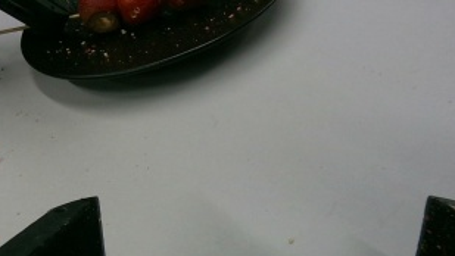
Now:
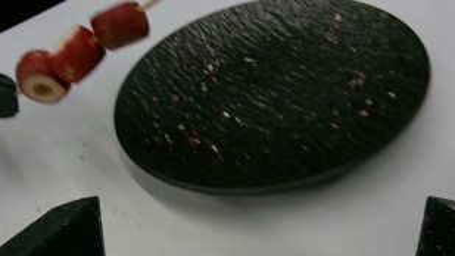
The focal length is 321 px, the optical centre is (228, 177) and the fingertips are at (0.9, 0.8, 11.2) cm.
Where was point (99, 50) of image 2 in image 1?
out of view
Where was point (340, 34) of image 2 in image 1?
out of view
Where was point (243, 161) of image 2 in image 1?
[127, 60]
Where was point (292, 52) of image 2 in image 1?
out of view
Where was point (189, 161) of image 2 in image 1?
[81, 63]
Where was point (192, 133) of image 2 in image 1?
[90, 46]
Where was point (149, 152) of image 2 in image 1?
[47, 58]
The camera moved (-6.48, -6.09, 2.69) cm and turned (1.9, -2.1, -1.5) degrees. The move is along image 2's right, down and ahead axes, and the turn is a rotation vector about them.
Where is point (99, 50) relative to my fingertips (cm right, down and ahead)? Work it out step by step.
Match in image 1: out of view, so can't triangulate
Estimated depth: about 17.5 cm
Right of the camera = (x - centre x) * depth / focal length = (99 - 228) * 17.5 / 321 = -7.0 cm
Down from the camera = (y - centre y) * depth / focal length = (50 - 177) * 17.5 / 321 = -6.9 cm
Offset = (right, down, depth) - fingertips = (-7.0, -6.9, 17.5) - (0.9, 0.8, 11.2) = (-7.9, -7.7, 6.3) cm
Would closing now pinch that exact spot? no
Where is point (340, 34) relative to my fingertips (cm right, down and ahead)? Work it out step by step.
Match in image 1: out of view, so can't triangulate
Estimated depth: about 23.5 cm
Right of the camera: about 8.3 cm
Down from the camera: about -10.6 cm
Offset = (right, down, depth) - fingertips = (8.3, -10.6, 23.5) - (0.9, 0.8, 11.2) = (7.4, -11.4, 12.3) cm
Would closing now pinch that exact spot? no
